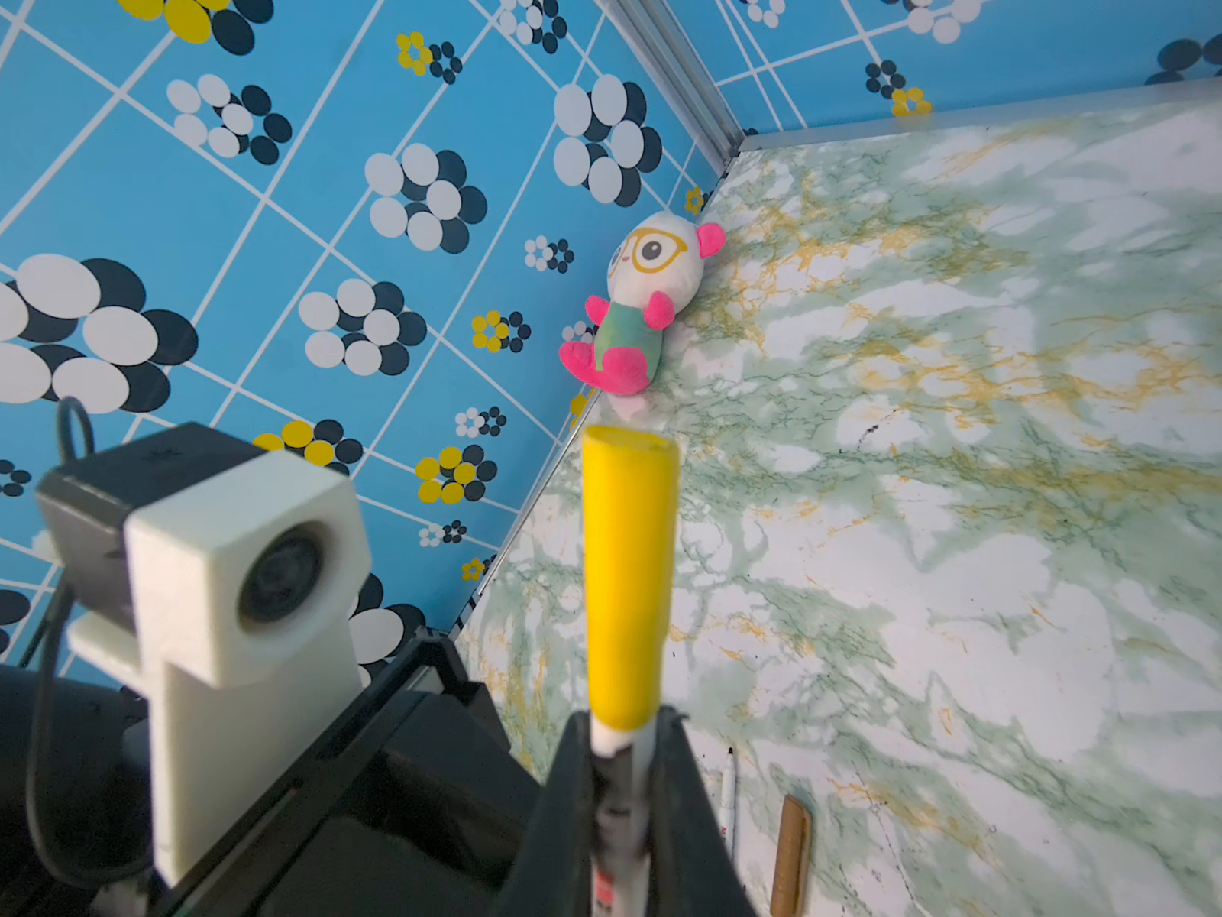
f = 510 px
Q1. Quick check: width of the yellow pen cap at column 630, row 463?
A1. 1 centimetre.

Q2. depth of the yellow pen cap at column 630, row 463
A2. 6 centimetres.

